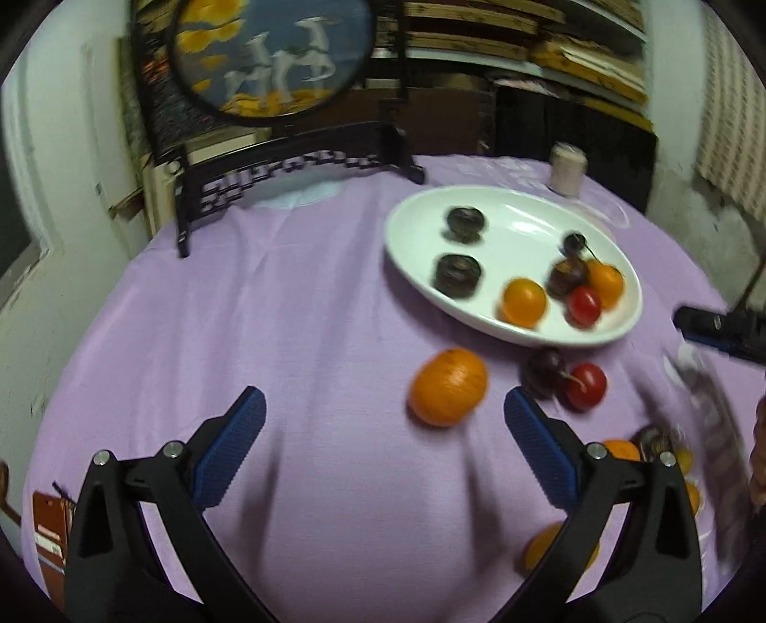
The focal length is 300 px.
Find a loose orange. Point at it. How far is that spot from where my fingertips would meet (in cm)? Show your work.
Where the fingertips would meet: pixel (382, 381), depth ~ 13.1 cm
Loose orange: pixel (448, 386), depth ~ 13.8 cm
Ahead = object depth - fingertip depth = 13.8 - 13.1 = 0.7 cm
Right of the fingertips ~ 3.2 cm
Down from the fingertips ~ 0.5 cm
Distance = sqrt(ahead**2 + right**2 + down**2) = sqrt(0.7**2 + 3.2**2 + 0.5**2) = 3.3 cm
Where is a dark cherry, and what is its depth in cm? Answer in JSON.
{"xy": [544, 379], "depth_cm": 15.5}
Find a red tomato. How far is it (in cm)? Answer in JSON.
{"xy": [584, 386], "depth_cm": 14.4}
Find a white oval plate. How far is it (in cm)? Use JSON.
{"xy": [618, 331], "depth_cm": 16.0}
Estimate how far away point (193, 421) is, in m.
0.156
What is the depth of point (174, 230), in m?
0.377
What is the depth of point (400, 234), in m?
0.262
